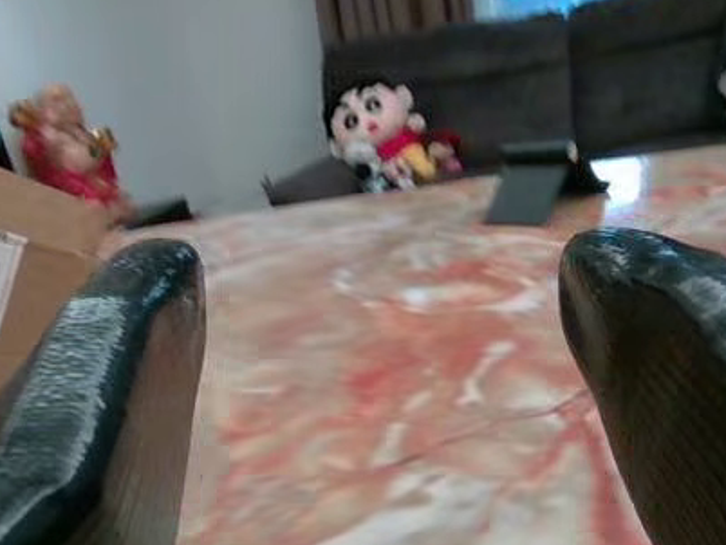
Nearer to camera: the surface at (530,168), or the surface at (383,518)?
The surface at (383,518)
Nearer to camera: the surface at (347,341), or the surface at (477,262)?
The surface at (347,341)
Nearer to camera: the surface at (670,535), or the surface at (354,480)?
The surface at (670,535)
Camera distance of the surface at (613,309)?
Approximately 8.3 cm
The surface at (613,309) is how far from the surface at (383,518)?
Approximately 20.6 cm
